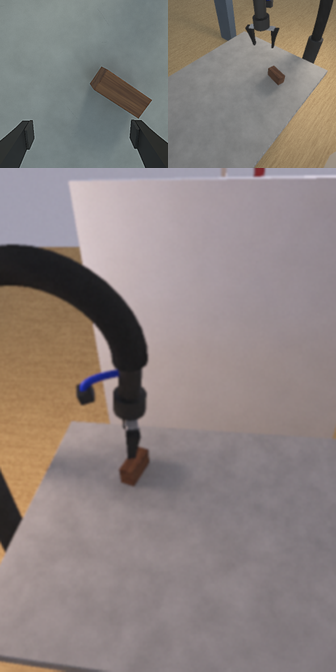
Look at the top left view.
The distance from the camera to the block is 268 millimetres.
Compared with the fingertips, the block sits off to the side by 57 millimetres right.
